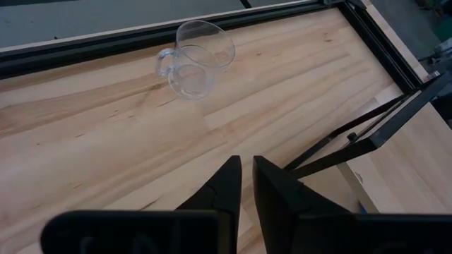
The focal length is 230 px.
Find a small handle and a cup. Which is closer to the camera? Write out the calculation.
Small handle: at (167, 52), depth ≈ 25.3 cm
Cup: at (203, 52), depth ≈ 33.8 cm
Compare the depths: 25.3 < 33.8
Closer: small handle
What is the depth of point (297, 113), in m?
0.40
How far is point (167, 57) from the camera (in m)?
0.34
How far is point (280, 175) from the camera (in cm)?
8.3
